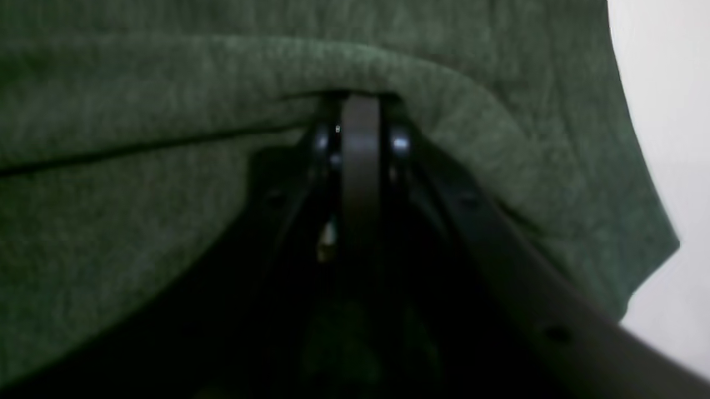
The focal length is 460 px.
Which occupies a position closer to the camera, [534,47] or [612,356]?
[612,356]

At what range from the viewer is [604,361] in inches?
2.09

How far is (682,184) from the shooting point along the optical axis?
12.6 centimetres

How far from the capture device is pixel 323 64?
0.10 m

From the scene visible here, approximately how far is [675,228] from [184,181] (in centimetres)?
13.4

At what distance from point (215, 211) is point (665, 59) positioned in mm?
121

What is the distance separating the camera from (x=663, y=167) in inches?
4.85

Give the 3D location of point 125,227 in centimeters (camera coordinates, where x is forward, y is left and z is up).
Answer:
(10.6, 5.2, -0.6)

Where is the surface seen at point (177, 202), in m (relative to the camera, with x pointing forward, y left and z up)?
(0.107, 0.041, -0.001)

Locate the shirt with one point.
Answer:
(169, 75)

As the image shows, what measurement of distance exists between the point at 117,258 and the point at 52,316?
19 millimetres

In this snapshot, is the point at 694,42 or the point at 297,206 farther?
the point at 694,42

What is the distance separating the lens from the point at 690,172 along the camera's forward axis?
12.5 centimetres

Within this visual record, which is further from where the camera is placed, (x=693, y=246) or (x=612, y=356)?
(x=693, y=246)

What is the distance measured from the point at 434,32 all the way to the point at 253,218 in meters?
0.07

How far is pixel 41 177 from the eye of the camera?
4.03 inches

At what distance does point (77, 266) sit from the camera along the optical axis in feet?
0.35

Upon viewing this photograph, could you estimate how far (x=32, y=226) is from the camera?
10.4cm
